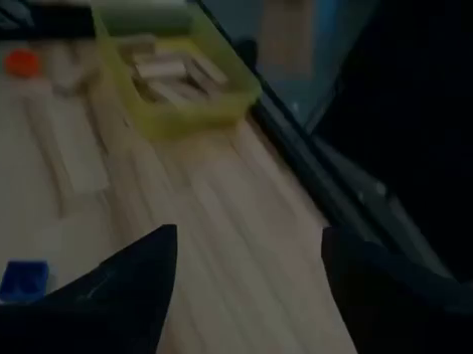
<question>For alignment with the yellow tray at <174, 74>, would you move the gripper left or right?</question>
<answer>I'd say left.</answer>
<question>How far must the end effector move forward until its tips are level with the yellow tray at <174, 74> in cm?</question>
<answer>42.0 cm.</answer>
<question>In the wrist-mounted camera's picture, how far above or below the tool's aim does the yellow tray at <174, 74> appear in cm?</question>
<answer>It's 3.4 cm up.</answer>
